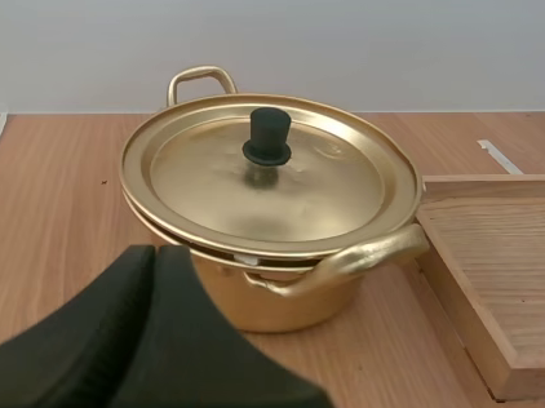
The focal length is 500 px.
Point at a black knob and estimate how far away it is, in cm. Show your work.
Pixel: (267, 149)
Edges: (267, 107), (267, 165)
Apparent span = 165 − 107 = 58 px
True span ≈ 3.2 cm
Depth = focal length × true span / apparent span = 500 × 3.2 / 58 = 27.6 cm
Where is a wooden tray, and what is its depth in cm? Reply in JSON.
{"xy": [519, 262], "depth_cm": 31.6}
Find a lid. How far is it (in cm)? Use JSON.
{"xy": [247, 174], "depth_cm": 27.4}
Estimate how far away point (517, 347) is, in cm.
26.0
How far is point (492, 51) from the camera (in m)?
0.486
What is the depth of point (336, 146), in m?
0.316
